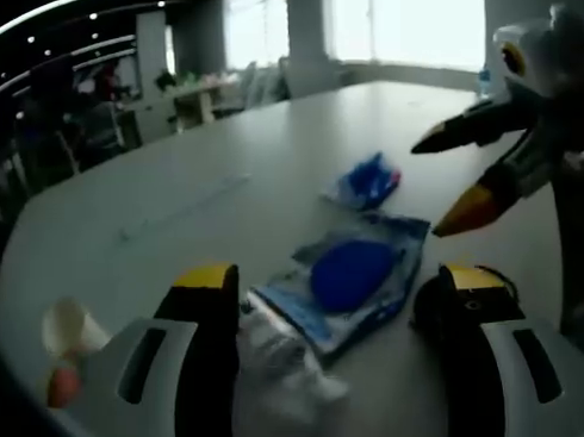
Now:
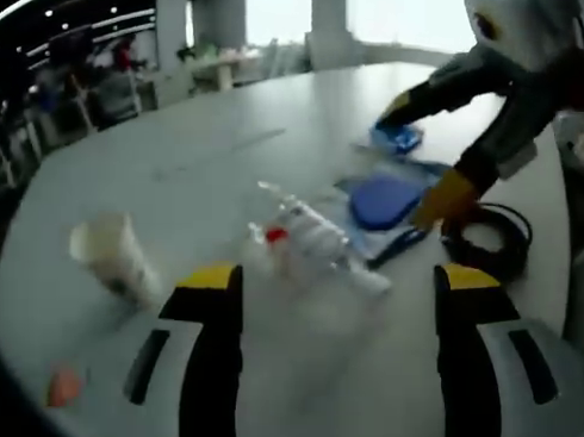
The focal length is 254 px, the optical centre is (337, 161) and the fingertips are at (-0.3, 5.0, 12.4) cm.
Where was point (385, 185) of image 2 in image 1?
[350, 253]
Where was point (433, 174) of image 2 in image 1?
[406, 233]
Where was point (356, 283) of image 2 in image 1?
[309, 391]
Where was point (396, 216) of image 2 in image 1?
[362, 292]
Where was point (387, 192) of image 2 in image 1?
[353, 262]
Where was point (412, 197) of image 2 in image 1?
[382, 265]
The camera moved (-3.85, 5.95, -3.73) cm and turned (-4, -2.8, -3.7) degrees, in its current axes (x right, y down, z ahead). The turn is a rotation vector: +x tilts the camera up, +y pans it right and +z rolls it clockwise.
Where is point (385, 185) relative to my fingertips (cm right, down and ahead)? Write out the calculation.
In image 1: (350, 253)
Lens distortion: too large to triangulate
Depth by eye ≈ 33.1 cm
Right of the camera ≈ 6.4 cm
Down from the camera ≈ 3.2 cm
From the fingertips = (right, down, depth) − fingertips = (6.4, 3.2, 33.1) − (-0.3, 5.0, 12.4) = (6.7, -1.8, 20.7) cm
If I closed now, would that point be between the fingertips? no
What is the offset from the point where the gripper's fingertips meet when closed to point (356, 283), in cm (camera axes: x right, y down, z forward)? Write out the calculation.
In image 1: (309, 391)
Lens distortion: too large to triangulate
Depth by eye ≈ 17.6 cm
Right of the camera ≈ 1.5 cm
Down from the camera ≈ 9.3 cm
From the fingertips = (right, down, depth) − fingertips = (1.5, 9.3, 17.6) − (-0.3, 5.0, 12.4) = (1.8, 4.3, 5.2) cm
If I closed now, would that point be between the fingertips? no
